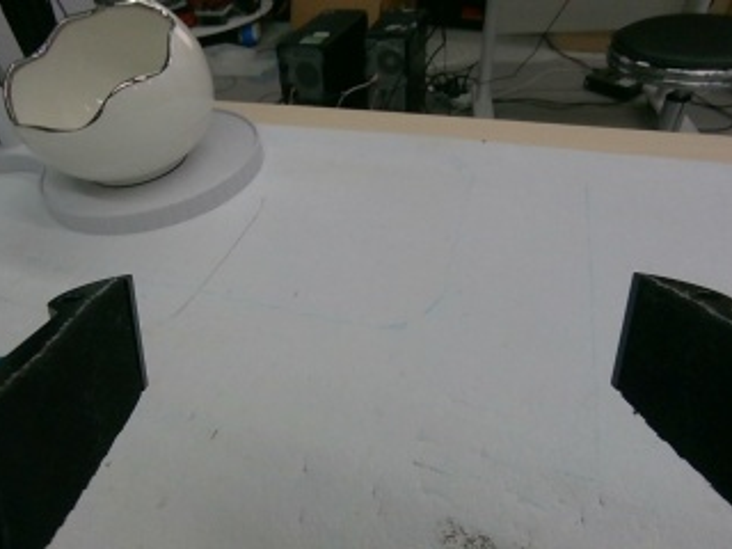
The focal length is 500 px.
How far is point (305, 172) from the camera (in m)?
0.364
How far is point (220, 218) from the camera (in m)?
0.330
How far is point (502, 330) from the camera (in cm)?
23.7
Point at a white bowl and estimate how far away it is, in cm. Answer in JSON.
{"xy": [108, 136], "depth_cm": 29.6}
